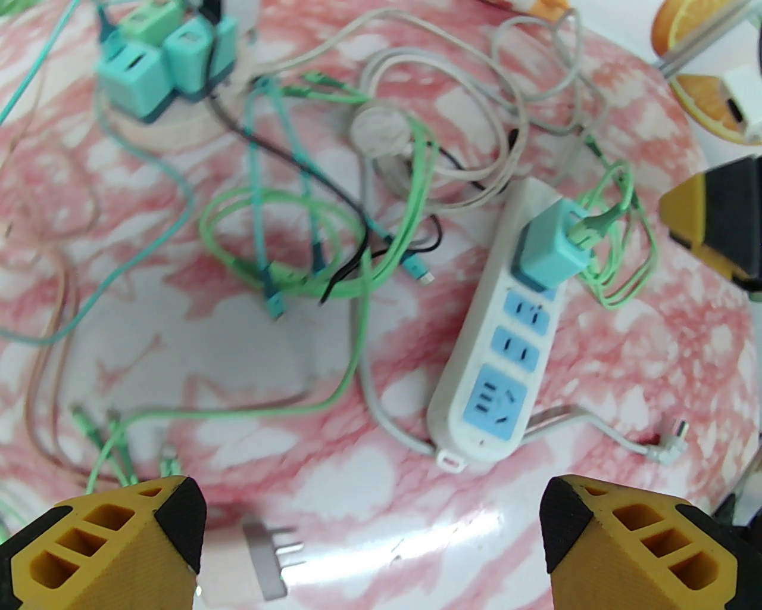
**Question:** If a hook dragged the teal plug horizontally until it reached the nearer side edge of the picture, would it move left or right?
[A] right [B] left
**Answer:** A

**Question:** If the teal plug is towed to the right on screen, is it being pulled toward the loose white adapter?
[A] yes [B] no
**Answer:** B

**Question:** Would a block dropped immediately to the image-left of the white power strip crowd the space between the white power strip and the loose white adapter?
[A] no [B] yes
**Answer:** B

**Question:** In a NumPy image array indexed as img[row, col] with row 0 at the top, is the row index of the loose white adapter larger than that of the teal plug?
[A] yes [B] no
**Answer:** A

